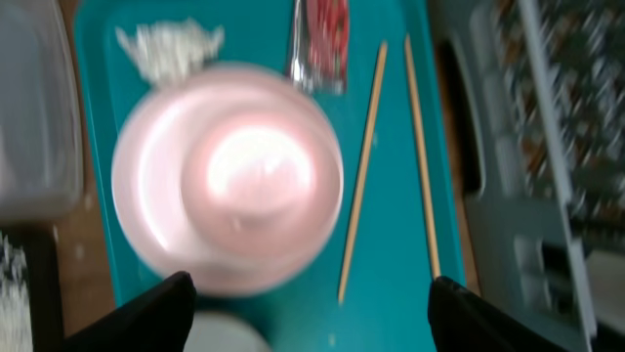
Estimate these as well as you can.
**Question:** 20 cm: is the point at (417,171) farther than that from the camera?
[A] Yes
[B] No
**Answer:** [A] Yes

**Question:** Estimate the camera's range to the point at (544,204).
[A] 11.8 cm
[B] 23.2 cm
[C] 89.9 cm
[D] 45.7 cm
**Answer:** [B] 23.2 cm

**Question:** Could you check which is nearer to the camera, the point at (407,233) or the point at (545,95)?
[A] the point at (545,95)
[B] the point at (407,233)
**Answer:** [A] the point at (545,95)

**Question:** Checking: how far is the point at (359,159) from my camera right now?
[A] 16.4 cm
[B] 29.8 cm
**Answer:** [B] 29.8 cm

